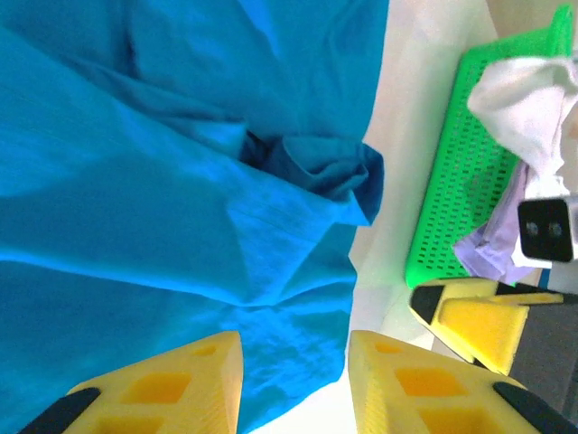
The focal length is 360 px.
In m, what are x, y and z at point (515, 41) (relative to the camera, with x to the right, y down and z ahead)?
(0.245, -0.190, 0.382)

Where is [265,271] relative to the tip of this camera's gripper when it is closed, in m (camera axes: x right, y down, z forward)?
(-0.012, -0.009, 0.071)

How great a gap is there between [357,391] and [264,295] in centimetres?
8.6

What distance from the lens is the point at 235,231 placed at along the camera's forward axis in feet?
0.522

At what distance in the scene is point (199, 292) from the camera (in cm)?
14.8

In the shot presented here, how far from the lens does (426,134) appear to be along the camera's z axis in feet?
1.290

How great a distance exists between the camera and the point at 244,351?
0.674ft

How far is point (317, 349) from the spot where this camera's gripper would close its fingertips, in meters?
0.172

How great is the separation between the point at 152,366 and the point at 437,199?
394mm

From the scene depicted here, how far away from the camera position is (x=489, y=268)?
33.3 cm

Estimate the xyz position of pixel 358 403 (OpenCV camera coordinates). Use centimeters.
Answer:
(1.6, 4.4, 8.3)

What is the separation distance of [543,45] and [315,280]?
355 millimetres

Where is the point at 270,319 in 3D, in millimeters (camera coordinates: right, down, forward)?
(-11, 61, 212)

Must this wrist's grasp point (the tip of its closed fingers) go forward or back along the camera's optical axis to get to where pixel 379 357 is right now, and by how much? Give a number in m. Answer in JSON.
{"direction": "back", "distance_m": 0.020}

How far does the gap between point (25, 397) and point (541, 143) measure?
0.403 metres

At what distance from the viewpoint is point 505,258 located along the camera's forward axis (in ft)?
1.073

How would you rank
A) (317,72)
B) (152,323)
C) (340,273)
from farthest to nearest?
(340,273)
(317,72)
(152,323)

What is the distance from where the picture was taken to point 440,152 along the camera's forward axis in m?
0.416

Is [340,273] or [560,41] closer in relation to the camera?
[340,273]

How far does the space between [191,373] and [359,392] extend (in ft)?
0.126

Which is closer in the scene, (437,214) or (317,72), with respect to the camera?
(317,72)

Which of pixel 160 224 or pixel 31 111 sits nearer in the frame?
pixel 31 111

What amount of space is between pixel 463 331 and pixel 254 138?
0.146 m

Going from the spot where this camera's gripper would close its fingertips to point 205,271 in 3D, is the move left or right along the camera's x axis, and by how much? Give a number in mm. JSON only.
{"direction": "left", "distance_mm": 37}

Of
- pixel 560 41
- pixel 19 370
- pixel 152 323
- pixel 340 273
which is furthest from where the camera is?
pixel 560 41

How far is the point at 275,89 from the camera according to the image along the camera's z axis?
0.176 metres

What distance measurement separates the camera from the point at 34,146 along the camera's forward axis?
108mm
